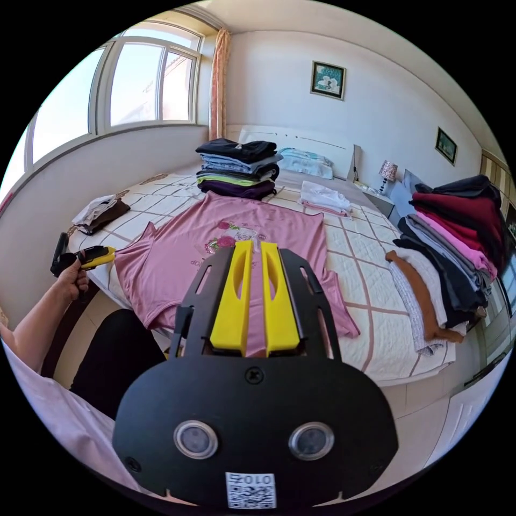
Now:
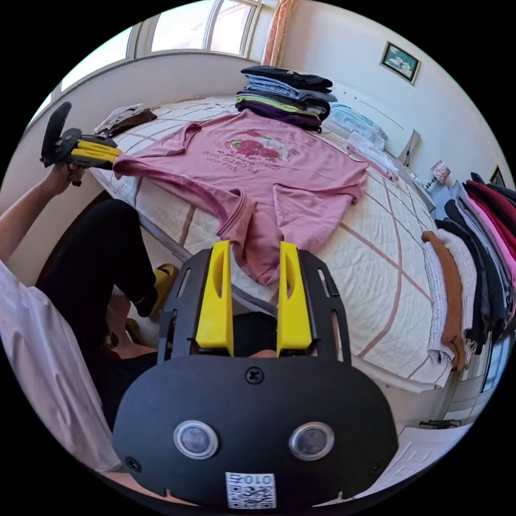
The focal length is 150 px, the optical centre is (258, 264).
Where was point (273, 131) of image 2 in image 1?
[238, 216]
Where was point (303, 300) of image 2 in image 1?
moved
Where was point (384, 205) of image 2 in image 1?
[344, 251]
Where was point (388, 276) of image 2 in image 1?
[360, 320]
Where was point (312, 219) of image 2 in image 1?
hidden
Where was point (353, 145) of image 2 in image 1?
[306, 199]
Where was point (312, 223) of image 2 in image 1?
hidden
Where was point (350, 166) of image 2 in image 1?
[309, 226]
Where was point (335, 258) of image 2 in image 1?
hidden
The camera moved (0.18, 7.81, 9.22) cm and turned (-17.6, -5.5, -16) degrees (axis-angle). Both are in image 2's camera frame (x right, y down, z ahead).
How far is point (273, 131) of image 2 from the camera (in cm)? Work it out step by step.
In image 1: (238, 216)
Lens distortion: too large to triangulate
Depth by eye ≈ 35.5 cm
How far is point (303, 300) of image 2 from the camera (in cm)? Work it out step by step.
In image 1: it moved, so can't triangulate
Depth by eye ≈ 7.5 cm
